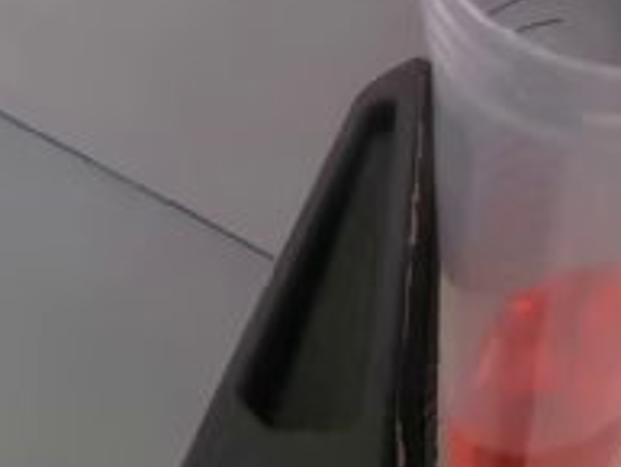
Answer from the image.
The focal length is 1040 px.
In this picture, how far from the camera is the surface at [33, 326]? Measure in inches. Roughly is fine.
Maybe 43 inches.
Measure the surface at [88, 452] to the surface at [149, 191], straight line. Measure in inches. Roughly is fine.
Around 11 inches.
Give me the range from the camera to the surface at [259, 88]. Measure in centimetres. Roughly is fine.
99 centimetres.
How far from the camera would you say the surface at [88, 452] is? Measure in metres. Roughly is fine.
The surface at [88, 452] sits about 1.12 metres away.
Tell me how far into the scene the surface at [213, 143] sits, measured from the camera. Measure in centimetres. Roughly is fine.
Depth: 104 centimetres.
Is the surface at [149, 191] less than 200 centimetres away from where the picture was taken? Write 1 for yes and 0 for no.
1
